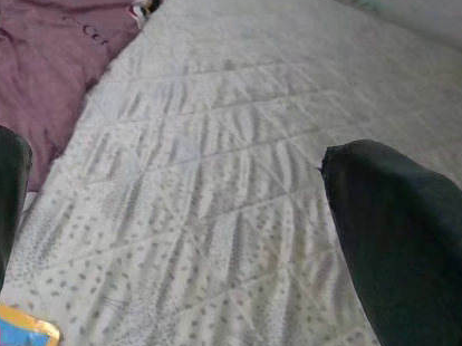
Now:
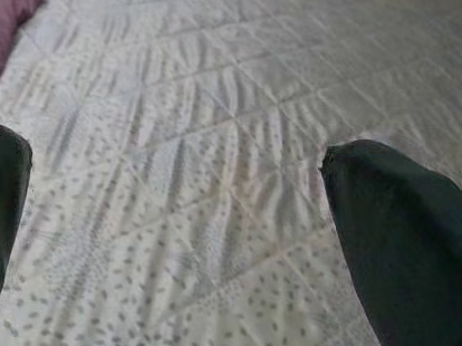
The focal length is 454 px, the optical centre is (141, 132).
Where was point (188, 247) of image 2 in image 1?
[249, 324]
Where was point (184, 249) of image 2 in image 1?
[246, 327]
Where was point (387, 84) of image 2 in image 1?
[435, 165]
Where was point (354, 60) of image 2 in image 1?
[401, 139]
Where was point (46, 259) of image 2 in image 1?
[114, 328]
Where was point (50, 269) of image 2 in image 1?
[119, 339]
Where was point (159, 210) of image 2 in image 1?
[220, 284]
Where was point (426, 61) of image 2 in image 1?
out of view
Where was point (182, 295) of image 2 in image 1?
out of view
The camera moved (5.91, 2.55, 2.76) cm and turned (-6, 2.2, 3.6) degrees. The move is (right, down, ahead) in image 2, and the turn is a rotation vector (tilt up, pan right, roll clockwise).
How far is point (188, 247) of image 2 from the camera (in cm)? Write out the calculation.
Same point in image 1: (249, 324)
Lens distortion: small
Corrected for the turn = (249, 324) rotated by (6, -2.2, -3.6) degrees = (237, 263)
Parallax in x = 237 - 188 = 49 px
Pixels from centre = 237 - 141 = 96 px
Depth = (focal length · move right - pixels from centre · move ahead) / parallax = (454 · 5.91 - 96 · 2.76) / 49 = (2683.14 - 264.96) / 49 = 2418.18 / 49 = 49.4 cm
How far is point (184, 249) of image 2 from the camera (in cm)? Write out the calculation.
Same point in image 1: (246, 327)
Lens distortion: small
Corrected for the turn = (246, 327) rotated by (6, -2.2, -3.6) degrees = (234, 266)
Parallax in x = 234 - 184 = 50 px
Pixels from centre = 234 - 141 = 93 px
Depth = (focal length · move right - pixels from centre · move ahead) / parallax = (454 · 5.91 - 93 · 2.76) / 50 = (2683.14 - 256.68) / 50 = 2426.46 / 50 = 48.5 cm
